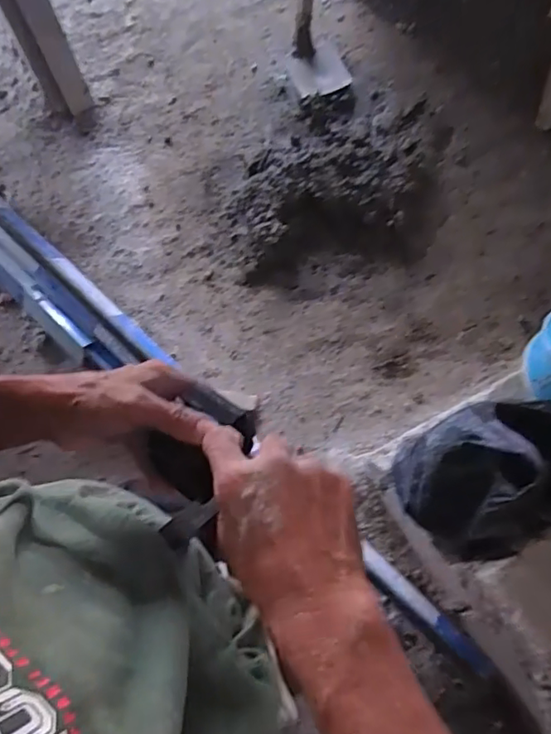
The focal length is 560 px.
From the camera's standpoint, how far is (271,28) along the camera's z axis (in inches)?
75.94

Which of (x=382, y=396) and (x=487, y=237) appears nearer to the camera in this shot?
(x=382, y=396)

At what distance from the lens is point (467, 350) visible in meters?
1.484

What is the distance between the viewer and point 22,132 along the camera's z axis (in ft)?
5.321

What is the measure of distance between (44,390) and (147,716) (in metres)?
0.217

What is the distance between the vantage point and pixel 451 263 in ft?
5.139

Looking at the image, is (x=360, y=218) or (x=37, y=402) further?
(x=360, y=218)

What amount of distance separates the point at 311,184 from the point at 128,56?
0.837 metres

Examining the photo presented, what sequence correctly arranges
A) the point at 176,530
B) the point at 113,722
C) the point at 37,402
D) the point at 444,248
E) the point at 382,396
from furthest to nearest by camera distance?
the point at 444,248 > the point at 382,396 > the point at 176,530 > the point at 37,402 > the point at 113,722

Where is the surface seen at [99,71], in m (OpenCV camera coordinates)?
(-0.592, -0.982, 1.782)

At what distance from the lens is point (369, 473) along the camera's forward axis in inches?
52.63

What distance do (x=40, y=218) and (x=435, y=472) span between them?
1313mm

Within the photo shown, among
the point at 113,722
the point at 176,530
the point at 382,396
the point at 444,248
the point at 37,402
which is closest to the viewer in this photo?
the point at 113,722

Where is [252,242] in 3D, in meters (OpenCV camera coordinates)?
(-0.075, -0.352, 1.560)

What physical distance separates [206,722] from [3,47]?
205.2 cm

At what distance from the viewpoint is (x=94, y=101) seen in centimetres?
172.0

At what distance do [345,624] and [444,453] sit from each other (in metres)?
0.716

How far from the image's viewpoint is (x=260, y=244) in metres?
1.529

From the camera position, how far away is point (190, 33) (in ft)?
6.162

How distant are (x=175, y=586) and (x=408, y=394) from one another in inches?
44.57

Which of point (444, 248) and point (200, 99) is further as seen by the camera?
point (200, 99)

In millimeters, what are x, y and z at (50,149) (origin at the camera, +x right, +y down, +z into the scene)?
(-697, -670, 1637)

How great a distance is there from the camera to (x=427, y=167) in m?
1.675
